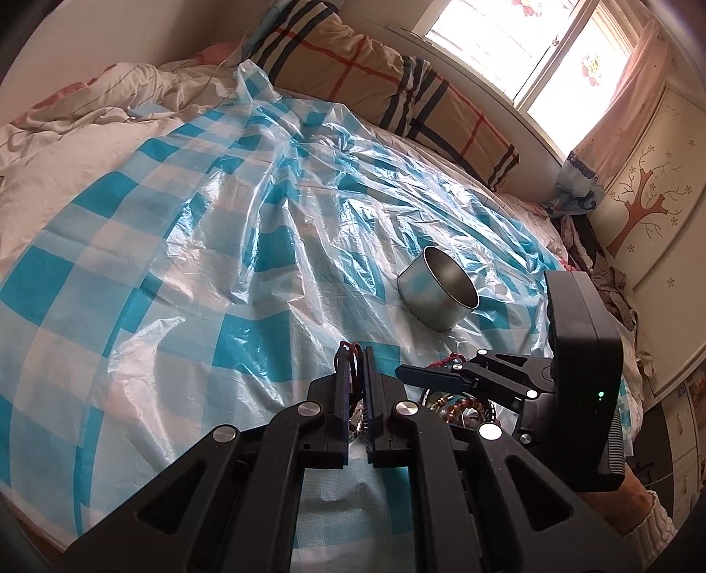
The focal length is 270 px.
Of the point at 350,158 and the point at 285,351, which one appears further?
the point at 350,158

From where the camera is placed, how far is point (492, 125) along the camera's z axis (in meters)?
0.935

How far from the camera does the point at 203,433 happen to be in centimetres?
11.9

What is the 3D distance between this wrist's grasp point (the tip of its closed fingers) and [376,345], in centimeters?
11.2

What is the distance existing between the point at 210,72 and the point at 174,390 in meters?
0.808

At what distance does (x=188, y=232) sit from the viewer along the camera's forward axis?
0.208 metres

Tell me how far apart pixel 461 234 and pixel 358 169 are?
9.80 inches

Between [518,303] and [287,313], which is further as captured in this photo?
[518,303]

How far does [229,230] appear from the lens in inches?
9.51

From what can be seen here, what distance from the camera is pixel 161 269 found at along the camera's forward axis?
0.172m

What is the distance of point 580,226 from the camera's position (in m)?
1.114

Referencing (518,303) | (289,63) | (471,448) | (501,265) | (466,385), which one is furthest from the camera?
(289,63)

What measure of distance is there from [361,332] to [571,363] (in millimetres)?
186

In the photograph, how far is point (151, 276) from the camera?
16.2cm

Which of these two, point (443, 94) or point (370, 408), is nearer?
point (370, 408)

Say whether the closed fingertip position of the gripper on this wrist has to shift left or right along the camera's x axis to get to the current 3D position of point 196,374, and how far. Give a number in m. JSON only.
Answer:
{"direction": "left", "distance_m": 0.095}

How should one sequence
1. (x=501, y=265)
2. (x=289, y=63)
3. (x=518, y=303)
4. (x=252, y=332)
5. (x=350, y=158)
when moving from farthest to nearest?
(x=289, y=63)
(x=350, y=158)
(x=501, y=265)
(x=518, y=303)
(x=252, y=332)

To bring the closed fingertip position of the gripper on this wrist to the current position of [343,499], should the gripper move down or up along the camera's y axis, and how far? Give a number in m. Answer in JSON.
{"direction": "down", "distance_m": 0.085}

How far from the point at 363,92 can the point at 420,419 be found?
3.205ft

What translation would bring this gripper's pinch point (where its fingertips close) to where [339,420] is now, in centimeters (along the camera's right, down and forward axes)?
(-0.3, 0.6, -5.5)

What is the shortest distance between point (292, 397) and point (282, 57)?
966 mm

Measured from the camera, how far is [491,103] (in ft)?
2.967

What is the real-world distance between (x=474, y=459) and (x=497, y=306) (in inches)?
14.45

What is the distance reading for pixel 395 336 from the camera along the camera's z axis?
256 millimetres

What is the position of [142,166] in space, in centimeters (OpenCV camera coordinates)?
(-21.9, -12.7, 20.3)

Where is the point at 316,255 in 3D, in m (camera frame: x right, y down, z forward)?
(-0.035, -0.032, 0.273)

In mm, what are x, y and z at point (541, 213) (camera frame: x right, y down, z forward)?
(1003, -388, 1137)
